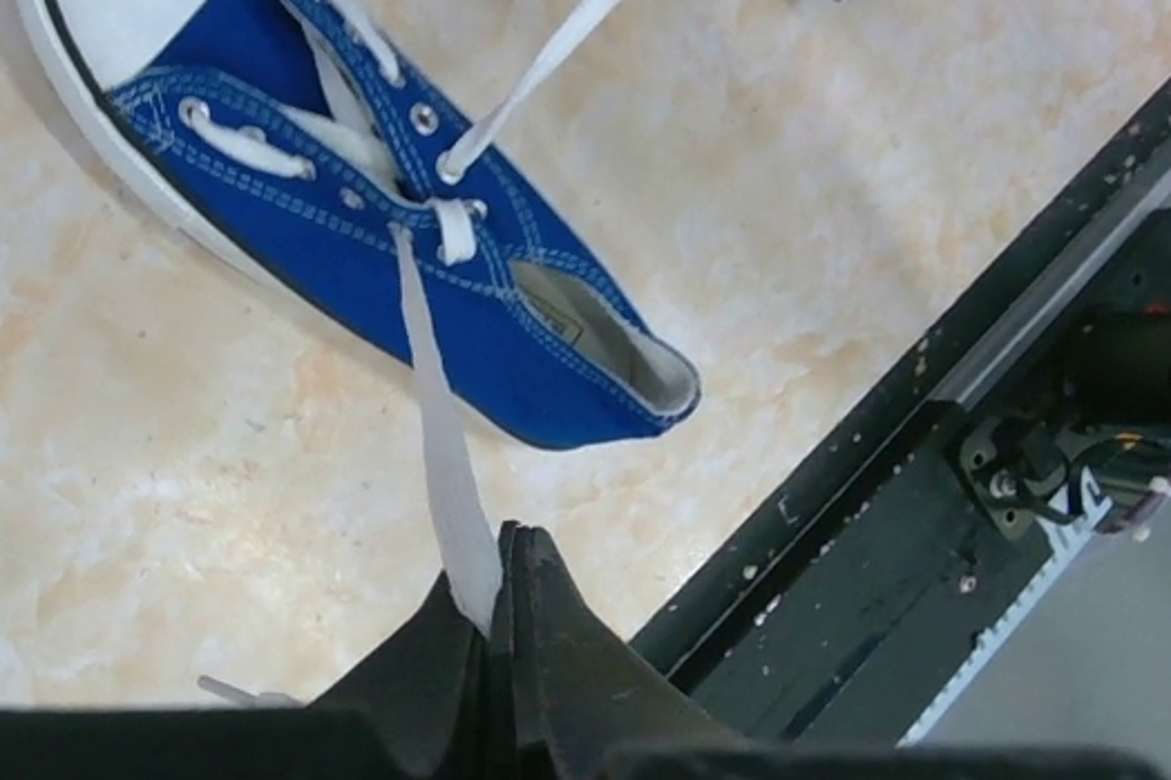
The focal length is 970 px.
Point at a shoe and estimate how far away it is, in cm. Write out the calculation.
Position in the image: (360, 182)
Opposite edges: (245, 273), (425, 77)
Span in the image = √((425 − 245)² + (273 − 77)²) = 266 px
Actual span ≈ 8.5 cm
Depth = focal length × actual span / span in the image = 970 × 8.5 / 266 = 31.0 cm
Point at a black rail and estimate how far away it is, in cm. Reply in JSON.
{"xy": [863, 541], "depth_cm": 46.4}
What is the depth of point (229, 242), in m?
0.32
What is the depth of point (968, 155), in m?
0.46
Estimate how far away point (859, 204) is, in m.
0.44
